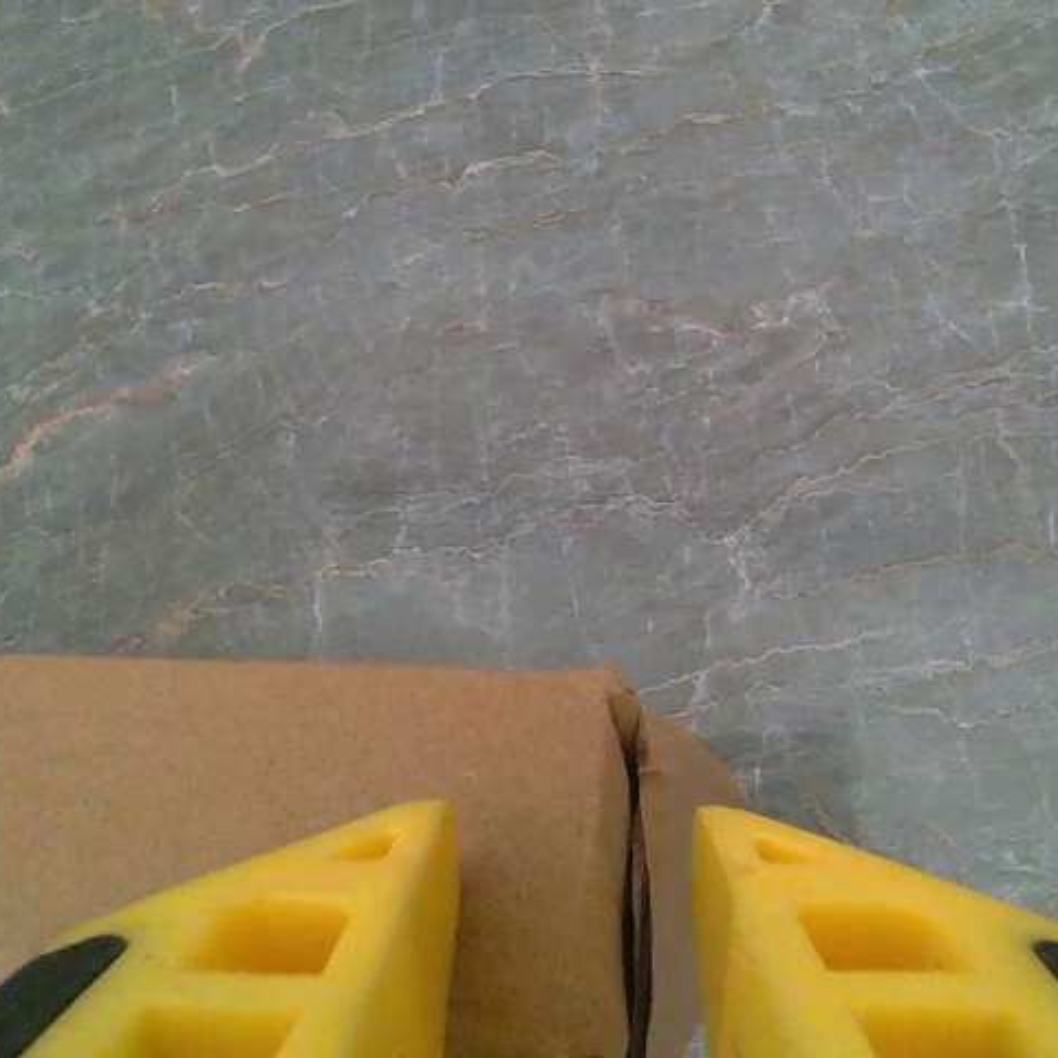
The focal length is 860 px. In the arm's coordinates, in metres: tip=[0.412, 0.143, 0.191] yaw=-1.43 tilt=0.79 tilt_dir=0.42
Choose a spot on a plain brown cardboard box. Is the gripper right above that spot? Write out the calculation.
Plain brown cardboard box: at (42, 792)
Going straight down, the gripper lands at: (610, 838)
Error right in the image: about -0.082 m
Error up in the image: about 0.005 m
Image right, in the arm's axes = (cos(yaw), sin(yaw)) = (cos(-1.43), sin(-1.43)) = (0.140, -0.990)
Image up, in the arm's axes = (-sin(yaw), cos(yaw)) = (0.990, 0.140)
Move = error right * image right + error up * image up = -0.082 * (0.140, -0.990) + 0.005 * (0.990, 0.140) = (-0.007, 0.082) m
Goal = tip + move = (0.412, 0.143) + (-0.007, 0.082) = (0.405, 0.225) m
Length of the move = sqrt((-0.007)^2 + 0.082^2) = 0.082 m
Lined up (within 0.02 m)? 0.082 >= 0.02, so no
